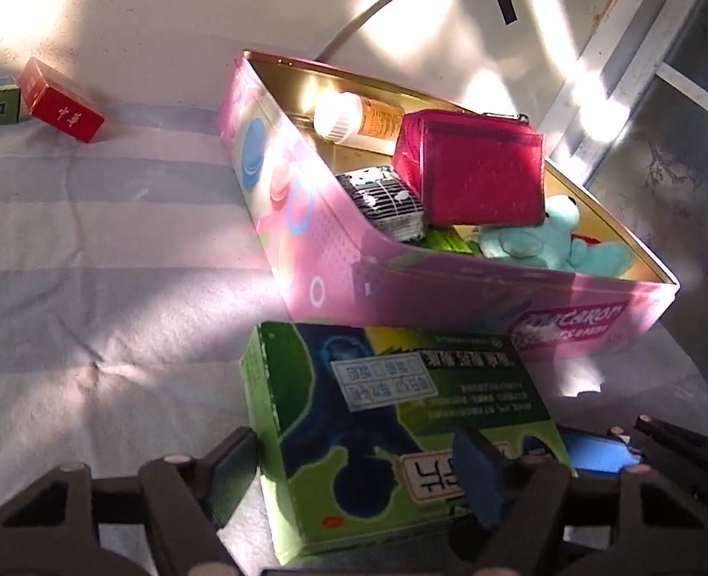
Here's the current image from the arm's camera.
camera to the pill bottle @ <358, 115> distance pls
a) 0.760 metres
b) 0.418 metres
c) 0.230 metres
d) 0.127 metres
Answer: b
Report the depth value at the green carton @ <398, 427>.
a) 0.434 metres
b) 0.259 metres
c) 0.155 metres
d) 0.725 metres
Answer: c
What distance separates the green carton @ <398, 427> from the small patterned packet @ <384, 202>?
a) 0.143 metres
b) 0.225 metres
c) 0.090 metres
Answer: a
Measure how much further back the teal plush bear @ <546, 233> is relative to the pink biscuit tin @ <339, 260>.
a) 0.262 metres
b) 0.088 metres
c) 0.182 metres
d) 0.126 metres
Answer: d
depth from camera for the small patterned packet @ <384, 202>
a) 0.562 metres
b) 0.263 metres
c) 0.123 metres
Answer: b
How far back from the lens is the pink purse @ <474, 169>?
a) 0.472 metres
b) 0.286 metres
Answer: b
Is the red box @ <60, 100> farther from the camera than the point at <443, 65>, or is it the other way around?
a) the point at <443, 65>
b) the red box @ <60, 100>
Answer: a
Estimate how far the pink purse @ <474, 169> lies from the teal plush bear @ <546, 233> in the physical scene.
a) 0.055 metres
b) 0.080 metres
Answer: b
